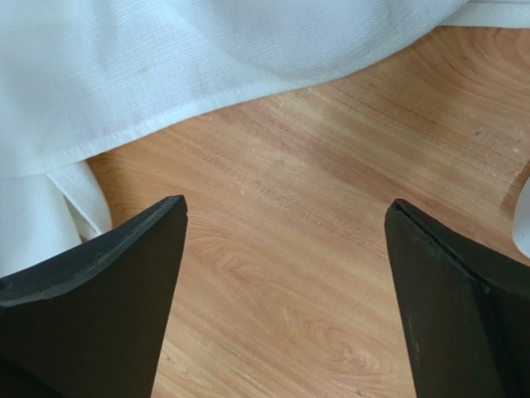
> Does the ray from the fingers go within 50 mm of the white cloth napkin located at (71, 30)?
No.
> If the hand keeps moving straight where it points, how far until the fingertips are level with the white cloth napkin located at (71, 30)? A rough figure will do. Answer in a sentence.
The approach depth from the fingertips to the white cloth napkin located at (71, 30) is about 125 mm.
